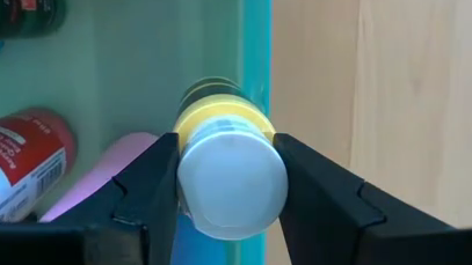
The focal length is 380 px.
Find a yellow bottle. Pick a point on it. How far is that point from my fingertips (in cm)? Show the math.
Where the fingertips would meet: pixel (223, 150), depth ≈ 11.0 cm
Yellow bottle: pixel (223, 145), depth ≈ 8.5 cm
Forward = object depth - fingertip depth = 8.5 - 11.0 = -2.5 cm
Right of the fingertips ≈ -0.2 cm
Down from the fingertips ≈ -0.5 cm
Straight-line distance = sqrt(forward^2 + right^2 + down^2) = sqrt((-2.5)^2 + (-0.2)^2 + (-0.5)^2) = 2.6 cm
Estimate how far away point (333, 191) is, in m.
0.070
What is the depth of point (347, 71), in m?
0.197
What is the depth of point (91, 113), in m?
0.215
